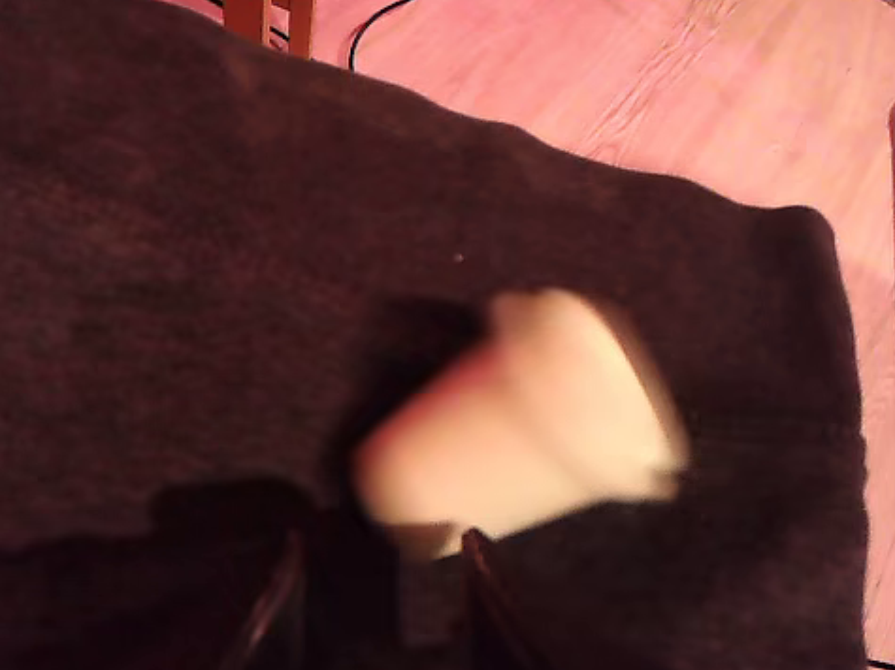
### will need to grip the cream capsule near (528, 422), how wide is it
About 3.9 centimetres.

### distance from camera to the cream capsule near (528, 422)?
About 15.2 centimetres.

